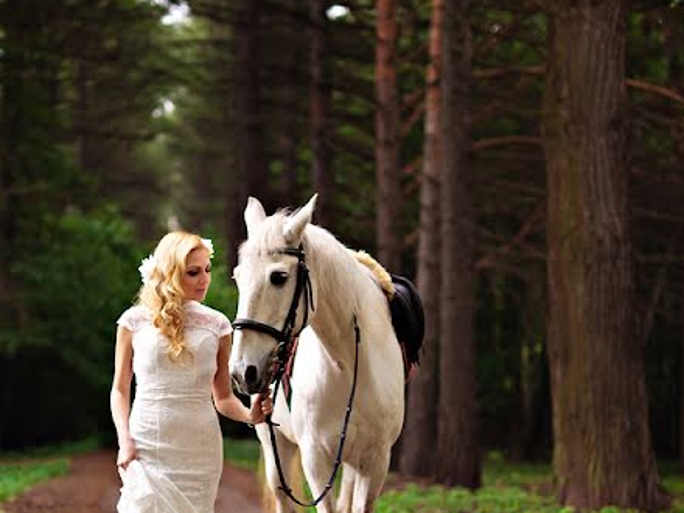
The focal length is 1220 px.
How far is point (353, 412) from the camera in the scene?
301 inches

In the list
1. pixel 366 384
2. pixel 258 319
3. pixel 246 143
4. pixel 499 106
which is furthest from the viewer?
pixel 246 143

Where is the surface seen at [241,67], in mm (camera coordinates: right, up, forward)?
(-2270, 4246, 27605)

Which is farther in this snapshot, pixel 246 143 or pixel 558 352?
pixel 246 143

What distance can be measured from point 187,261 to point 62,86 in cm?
3208

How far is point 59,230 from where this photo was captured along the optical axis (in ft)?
116

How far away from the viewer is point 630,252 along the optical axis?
13770 mm

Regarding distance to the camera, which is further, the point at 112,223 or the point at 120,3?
the point at 112,223

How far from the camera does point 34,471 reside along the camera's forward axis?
25.3m

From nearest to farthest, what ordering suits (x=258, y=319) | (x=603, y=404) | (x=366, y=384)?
(x=258, y=319) → (x=366, y=384) → (x=603, y=404)

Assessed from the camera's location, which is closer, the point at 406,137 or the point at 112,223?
the point at 406,137

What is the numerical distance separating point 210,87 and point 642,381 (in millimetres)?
22583

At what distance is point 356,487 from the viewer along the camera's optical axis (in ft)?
25.5

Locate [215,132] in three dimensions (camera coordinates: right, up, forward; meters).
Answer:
(-4.34, 4.21, 41.64)

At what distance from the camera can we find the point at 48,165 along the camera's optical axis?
29427 millimetres

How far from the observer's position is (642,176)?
22.1 metres

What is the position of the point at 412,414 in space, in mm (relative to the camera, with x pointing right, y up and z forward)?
(1279, -2861, 22005)

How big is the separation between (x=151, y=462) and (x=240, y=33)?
73.9 feet

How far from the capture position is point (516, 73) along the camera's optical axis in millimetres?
20719

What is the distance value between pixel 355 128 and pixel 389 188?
603cm

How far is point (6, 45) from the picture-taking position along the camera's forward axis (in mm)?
24676

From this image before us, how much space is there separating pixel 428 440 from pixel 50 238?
16918 millimetres

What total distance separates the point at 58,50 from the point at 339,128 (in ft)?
25.1
